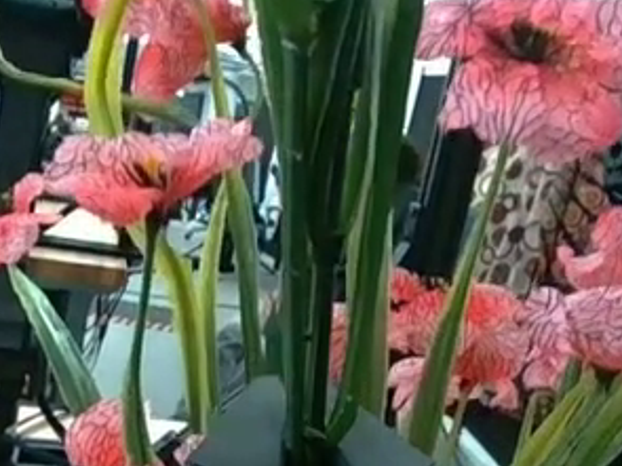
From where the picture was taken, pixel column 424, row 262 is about 0.610 metres away.
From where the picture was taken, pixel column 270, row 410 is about 0.089 metres away.
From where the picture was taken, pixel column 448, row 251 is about 0.611 metres away.
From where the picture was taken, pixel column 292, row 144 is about 0.087 metres away.
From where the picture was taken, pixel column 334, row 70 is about 0.085 metres away.
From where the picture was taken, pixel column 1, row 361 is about 0.509 metres away.
